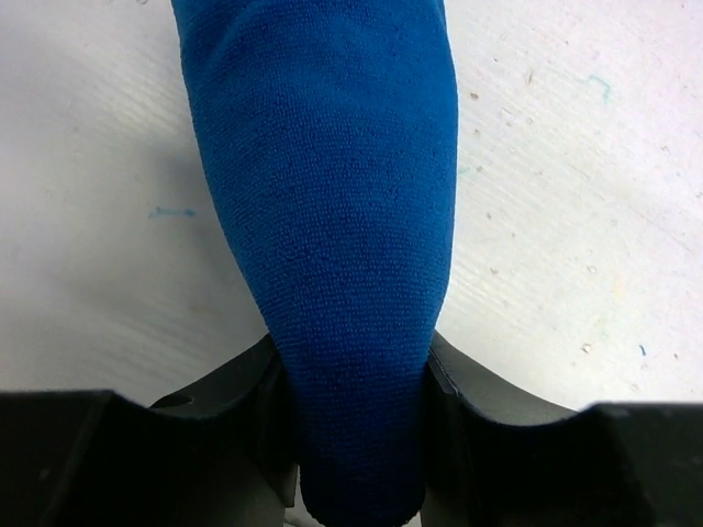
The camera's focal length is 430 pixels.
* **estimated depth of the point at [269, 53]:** 4in.
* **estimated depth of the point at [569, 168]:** 8in.
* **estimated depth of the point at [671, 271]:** 8in.
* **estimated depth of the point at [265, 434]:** 3in.
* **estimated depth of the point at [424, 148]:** 4in.
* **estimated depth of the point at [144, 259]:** 6in.
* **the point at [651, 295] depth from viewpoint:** 8in.
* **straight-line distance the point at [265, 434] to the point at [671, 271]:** 8in.
